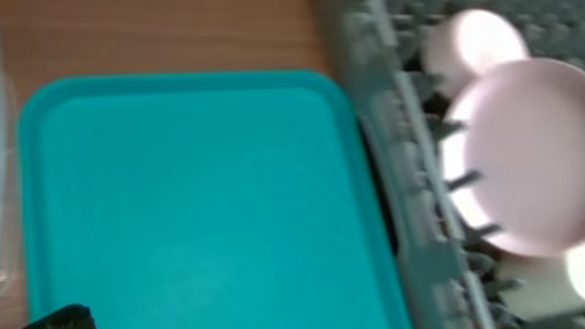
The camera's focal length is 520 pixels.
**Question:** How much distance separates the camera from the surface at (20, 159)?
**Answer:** 42.9 centimeters

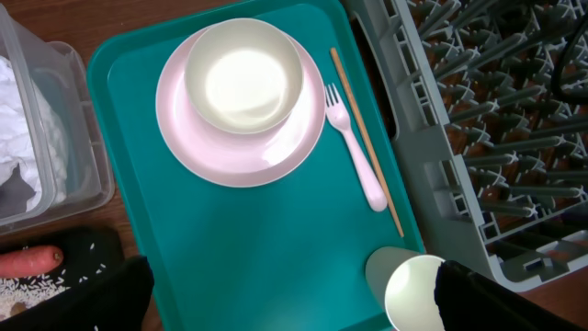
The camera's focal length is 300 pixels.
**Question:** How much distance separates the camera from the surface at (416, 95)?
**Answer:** 28.9 centimeters

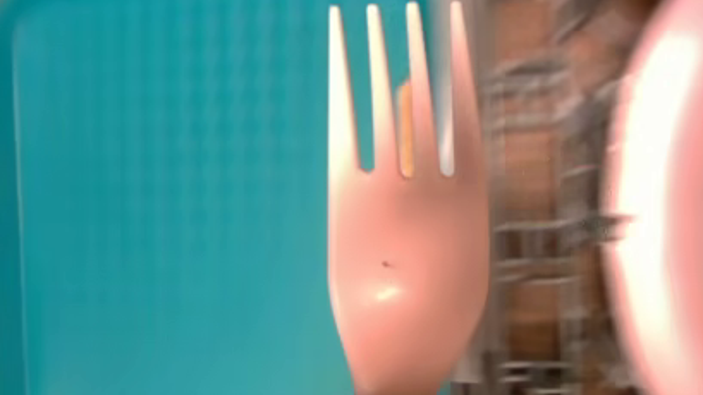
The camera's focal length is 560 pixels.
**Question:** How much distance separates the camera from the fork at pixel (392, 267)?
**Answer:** 9.4 centimeters

